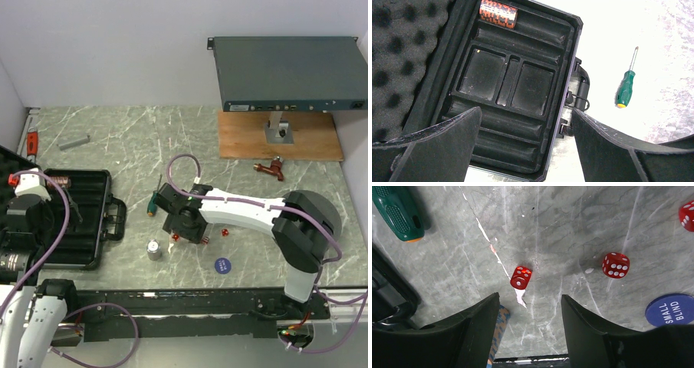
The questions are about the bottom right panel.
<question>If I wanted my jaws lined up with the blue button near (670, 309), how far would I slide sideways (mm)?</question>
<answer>Roughly 145 mm right.</answer>
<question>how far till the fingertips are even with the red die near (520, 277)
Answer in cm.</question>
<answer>Still 2.1 cm.</answer>
